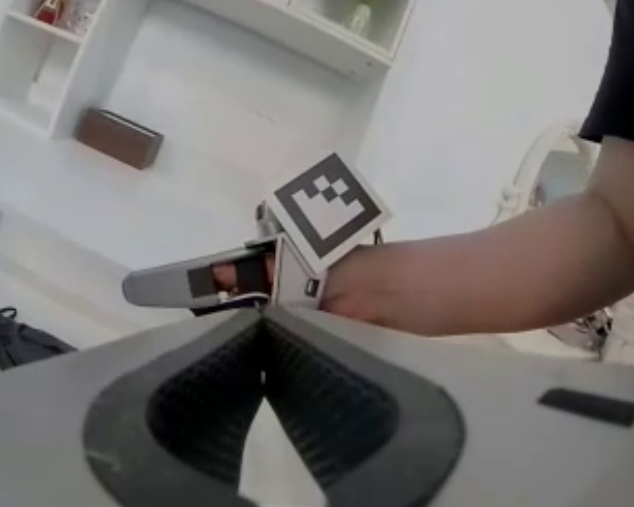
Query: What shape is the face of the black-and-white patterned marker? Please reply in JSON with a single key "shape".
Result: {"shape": "square"}
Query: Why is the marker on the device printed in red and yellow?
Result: It isn't; it's black and white.
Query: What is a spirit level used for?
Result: Checking whether a surface is level or plumb.
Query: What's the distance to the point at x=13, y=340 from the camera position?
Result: About 9.6 inches from the camera.
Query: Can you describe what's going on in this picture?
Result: A camera mounted on a gripper looks out over its dark, ridged fingers at a bright room with white walls and shelves. A person's bare arm reaches in from the right, with the hand at another grey device that has a black-and-white square marker on it. A brown box-like object sits in the background on the left.
